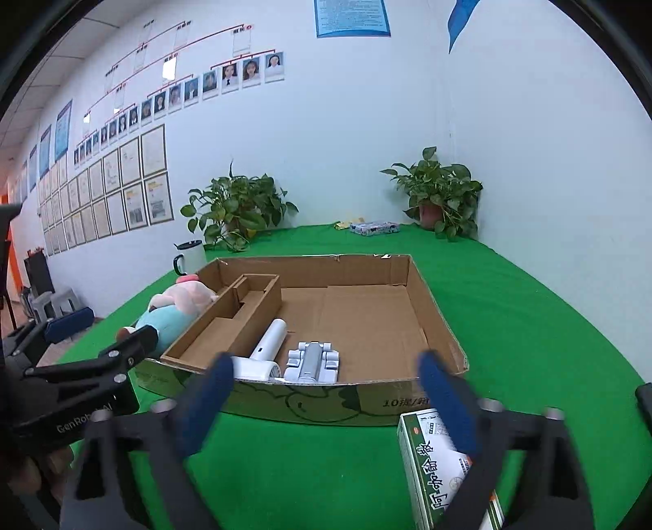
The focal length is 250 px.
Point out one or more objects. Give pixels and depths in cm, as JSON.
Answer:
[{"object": "white hair dryer", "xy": [265, 351], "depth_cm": 30.5}, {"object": "white folding stand", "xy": [312, 363], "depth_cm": 30.2}]

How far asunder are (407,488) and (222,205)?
1168mm

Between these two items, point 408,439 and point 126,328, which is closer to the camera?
point 408,439

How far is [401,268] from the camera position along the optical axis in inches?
20.15

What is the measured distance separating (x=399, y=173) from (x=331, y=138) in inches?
14.74

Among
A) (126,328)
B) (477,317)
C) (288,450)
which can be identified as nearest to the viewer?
(288,450)

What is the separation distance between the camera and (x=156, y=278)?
1.50 metres

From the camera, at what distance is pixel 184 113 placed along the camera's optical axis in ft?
3.49

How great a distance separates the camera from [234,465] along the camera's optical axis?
19.0cm

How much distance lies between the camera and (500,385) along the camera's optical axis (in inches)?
10.00

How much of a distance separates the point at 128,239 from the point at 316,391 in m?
1.94

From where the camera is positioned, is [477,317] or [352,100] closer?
[477,317]

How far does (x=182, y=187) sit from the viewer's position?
1247 mm

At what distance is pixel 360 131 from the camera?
3.487 feet

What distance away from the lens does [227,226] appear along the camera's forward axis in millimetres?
1011

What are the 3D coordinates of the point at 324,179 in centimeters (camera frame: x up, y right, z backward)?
(51.5, -1.3, -118.1)

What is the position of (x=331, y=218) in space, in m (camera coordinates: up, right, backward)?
(0.330, 0.024, -1.259)

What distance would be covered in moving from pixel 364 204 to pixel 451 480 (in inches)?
47.89
